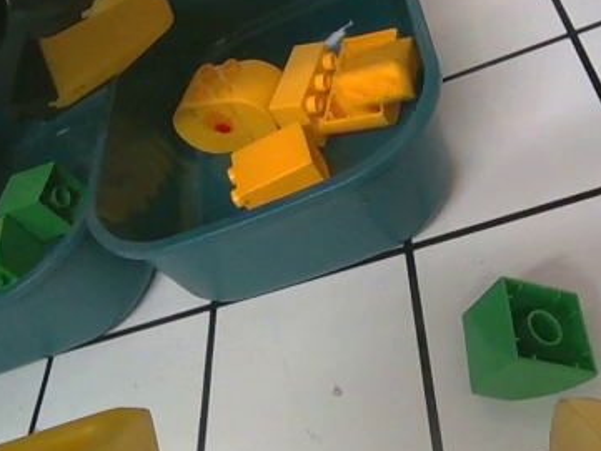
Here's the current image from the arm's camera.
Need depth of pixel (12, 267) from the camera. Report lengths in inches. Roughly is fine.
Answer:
15 in, roughly.
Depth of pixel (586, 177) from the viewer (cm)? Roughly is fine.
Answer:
27 cm from the camera.
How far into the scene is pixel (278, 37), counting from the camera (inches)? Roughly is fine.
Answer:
17 in, roughly.
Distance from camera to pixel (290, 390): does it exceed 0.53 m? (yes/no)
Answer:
no
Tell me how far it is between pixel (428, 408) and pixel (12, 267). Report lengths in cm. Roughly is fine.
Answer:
Best guess: 25 cm.
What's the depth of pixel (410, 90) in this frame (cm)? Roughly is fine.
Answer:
It's roughly 33 cm from the lens.
